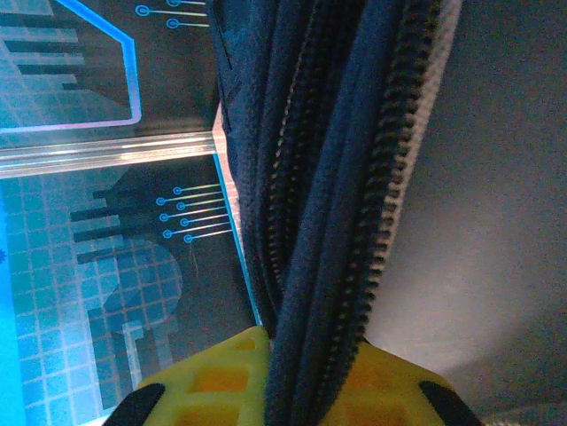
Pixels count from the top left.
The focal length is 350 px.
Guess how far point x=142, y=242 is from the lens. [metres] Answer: approx. 0.701 m
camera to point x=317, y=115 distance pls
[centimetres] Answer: approx. 6.6 cm
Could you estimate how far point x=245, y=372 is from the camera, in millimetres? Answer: approx. 71 mm
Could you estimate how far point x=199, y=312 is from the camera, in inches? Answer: approx. 27.5 in
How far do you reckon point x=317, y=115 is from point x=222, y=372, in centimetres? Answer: approx. 5.4 cm
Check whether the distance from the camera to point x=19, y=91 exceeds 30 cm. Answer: yes
